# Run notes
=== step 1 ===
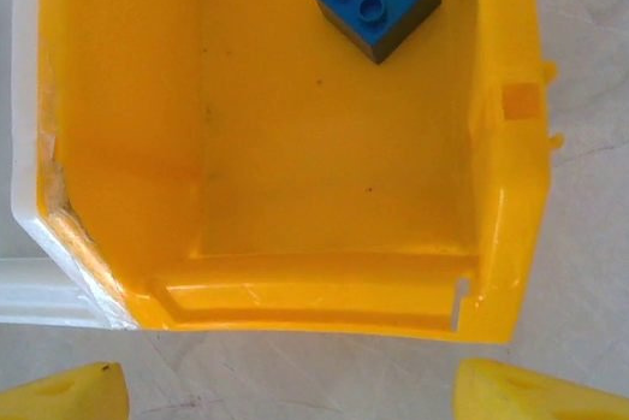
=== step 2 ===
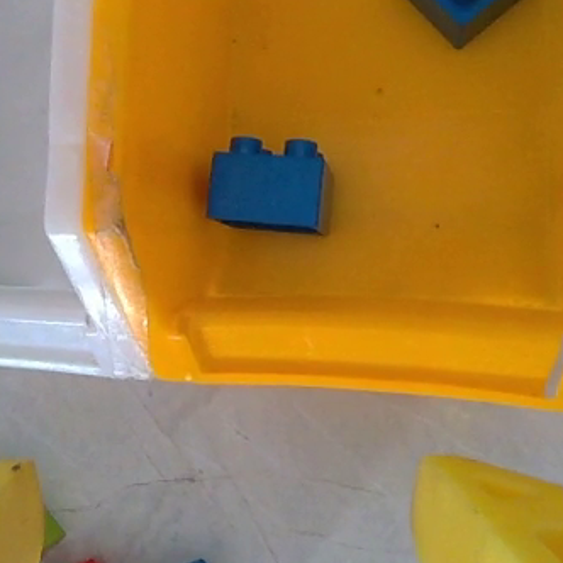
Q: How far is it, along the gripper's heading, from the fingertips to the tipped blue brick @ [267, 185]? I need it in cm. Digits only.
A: 10.3
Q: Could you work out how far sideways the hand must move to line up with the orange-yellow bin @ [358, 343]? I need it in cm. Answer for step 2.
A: 3.4 right
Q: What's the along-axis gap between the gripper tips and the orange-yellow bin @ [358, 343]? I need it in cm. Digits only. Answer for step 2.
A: 7.1
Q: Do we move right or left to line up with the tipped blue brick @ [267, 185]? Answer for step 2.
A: right
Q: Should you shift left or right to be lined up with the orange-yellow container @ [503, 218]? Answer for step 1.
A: right
